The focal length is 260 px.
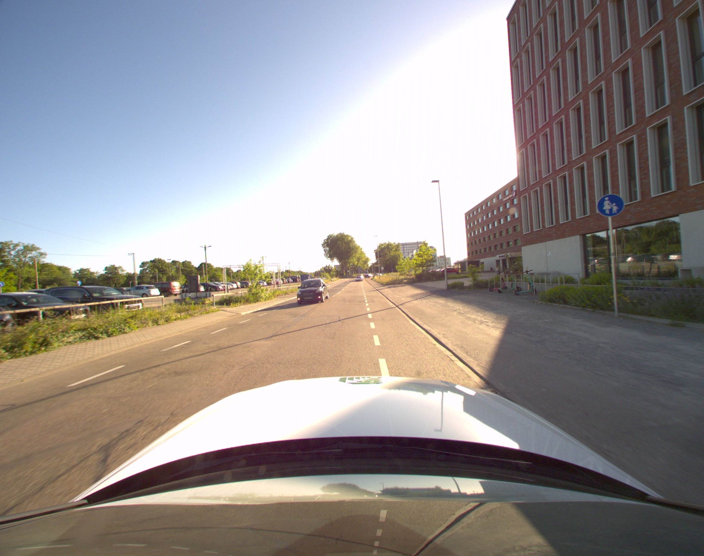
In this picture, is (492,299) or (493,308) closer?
(493,308)

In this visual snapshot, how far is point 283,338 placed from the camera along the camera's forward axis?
6.42m

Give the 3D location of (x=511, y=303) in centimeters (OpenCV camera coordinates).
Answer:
(587, 103, 998)

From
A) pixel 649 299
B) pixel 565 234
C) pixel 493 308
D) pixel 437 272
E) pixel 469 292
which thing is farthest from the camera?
pixel 437 272

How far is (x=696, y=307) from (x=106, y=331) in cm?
1579

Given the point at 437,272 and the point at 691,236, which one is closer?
the point at 691,236

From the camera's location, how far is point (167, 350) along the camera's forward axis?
6.05m

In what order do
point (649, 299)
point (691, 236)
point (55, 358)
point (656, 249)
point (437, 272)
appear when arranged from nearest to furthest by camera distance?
point (55, 358)
point (649, 299)
point (691, 236)
point (656, 249)
point (437, 272)

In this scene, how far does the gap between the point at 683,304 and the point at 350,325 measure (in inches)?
311

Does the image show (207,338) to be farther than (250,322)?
No

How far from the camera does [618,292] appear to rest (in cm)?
778

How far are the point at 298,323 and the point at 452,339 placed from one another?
4.77m

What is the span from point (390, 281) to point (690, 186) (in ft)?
96.0

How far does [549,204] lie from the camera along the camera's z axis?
1782cm

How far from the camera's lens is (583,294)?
8.30 metres

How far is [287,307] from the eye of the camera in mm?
13876

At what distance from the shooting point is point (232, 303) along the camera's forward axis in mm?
17376

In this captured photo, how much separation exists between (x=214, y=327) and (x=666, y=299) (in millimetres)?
12696

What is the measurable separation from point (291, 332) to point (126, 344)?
4391 millimetres

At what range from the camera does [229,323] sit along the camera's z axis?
31.7 feet

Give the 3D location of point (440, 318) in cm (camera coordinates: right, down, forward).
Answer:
(271, 135, 858)

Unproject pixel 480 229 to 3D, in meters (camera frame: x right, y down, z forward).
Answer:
(36.81, -13.75, 78.38)

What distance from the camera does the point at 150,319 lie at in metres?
10.3
